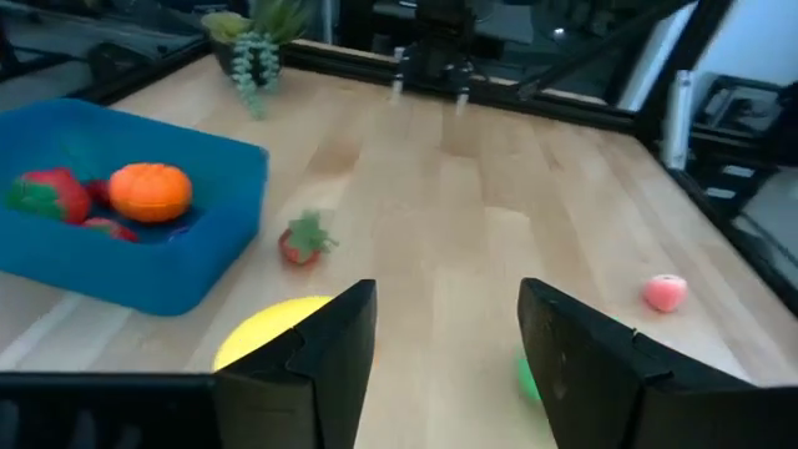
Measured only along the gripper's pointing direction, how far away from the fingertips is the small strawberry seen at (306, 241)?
173 mm or so.
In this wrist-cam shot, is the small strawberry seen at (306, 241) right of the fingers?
no
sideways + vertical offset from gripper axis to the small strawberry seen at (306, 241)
It's 80 mm left and 52 mm down in the gripper's frame.
